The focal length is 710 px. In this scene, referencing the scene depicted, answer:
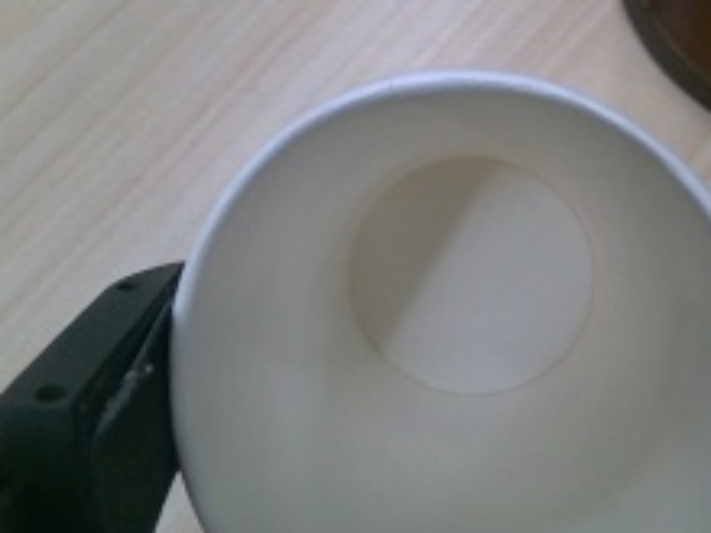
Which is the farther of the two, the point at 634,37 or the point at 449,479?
the point at 634,37

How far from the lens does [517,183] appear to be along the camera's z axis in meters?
0.12

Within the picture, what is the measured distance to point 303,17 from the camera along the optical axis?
177mm

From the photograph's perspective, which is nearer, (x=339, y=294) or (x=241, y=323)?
(x=241, y=323)

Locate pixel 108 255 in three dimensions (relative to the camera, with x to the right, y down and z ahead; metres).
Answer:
(-0.060, -0.003, 0.172)

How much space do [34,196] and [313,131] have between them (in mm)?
121

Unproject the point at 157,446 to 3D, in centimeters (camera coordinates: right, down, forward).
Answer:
(-2.2, 2.0, 8.0)

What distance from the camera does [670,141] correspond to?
16.9 cm

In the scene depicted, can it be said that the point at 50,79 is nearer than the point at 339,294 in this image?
No

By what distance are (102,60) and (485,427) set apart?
133mm

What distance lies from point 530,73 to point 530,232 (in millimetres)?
71

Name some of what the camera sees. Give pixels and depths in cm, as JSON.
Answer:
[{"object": "white paper cup", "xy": [469, 372], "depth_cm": 12.6}]

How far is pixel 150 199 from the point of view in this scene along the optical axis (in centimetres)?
17.3

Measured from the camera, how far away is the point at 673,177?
0.244ft

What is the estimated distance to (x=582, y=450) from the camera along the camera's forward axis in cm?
9.7

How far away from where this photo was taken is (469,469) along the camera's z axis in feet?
0.33

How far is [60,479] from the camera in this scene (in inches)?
2.61

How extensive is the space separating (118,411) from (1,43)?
0.482 feet
